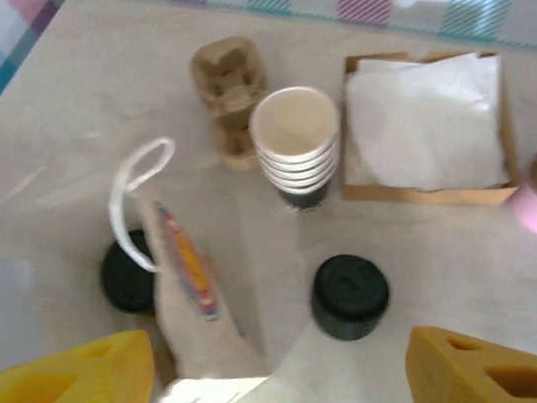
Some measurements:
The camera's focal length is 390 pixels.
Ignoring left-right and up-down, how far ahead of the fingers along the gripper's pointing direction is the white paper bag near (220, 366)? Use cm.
14.1 centimeters or so.

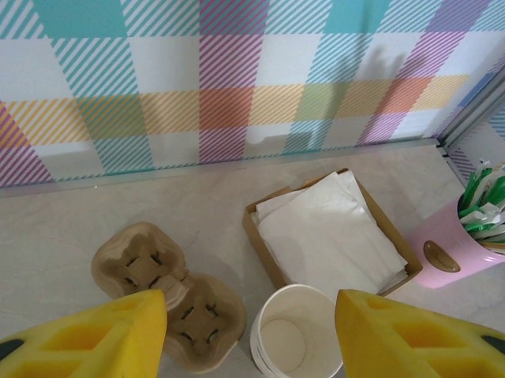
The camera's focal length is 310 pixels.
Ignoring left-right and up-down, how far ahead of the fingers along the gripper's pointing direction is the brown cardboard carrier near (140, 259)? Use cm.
29.6 centimeters or so.

